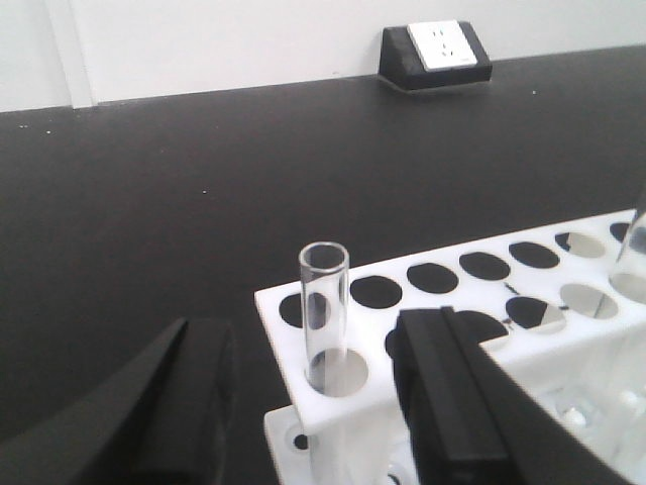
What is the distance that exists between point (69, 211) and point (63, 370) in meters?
0.185

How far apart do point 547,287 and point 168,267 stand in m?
0.265

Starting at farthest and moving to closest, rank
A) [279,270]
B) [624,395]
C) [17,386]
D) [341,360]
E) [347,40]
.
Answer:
[347,40], [279,270], [17,386], [624,395], [341,360]

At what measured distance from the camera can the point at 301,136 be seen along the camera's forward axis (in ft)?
1.917

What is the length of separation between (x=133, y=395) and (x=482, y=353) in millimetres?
63

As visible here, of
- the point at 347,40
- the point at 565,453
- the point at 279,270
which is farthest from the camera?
the point at 347,40

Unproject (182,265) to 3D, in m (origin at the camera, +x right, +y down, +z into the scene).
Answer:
(-0.100, 0.034, 0.382)

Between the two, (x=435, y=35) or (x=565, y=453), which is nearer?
(x=565, y=453)

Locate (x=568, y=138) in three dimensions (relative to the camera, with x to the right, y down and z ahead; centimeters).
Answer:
(29.8, -9.6, 58.8)

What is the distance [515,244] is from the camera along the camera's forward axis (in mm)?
256

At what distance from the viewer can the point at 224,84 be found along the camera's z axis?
70.8 centimetres

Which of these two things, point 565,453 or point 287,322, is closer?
point 565,453

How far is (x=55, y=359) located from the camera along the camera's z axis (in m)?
0.305

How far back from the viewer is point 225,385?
10.1cm

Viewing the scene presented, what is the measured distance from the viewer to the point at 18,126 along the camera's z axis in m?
0.589

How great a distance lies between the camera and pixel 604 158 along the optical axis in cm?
54.8

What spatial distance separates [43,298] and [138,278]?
6.3 cm

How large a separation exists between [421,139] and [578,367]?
0.386 m

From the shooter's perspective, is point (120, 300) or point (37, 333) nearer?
point (37, 333)

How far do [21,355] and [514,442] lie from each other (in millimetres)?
317

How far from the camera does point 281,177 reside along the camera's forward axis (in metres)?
0.501

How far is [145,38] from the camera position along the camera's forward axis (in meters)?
0.642

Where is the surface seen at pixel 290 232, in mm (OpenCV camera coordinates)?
(-19, 10, 421)
